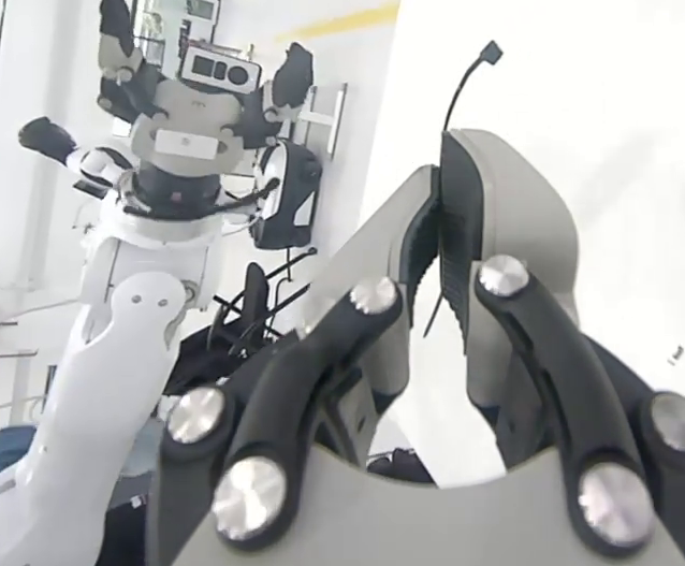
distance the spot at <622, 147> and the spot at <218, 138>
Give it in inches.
~11 inches
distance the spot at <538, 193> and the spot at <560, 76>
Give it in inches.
~11 inches
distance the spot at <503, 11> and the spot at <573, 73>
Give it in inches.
~5 inches
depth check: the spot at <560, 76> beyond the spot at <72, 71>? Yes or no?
no
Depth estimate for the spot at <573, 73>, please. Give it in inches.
~12 inches
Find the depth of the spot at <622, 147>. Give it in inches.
~10 inches
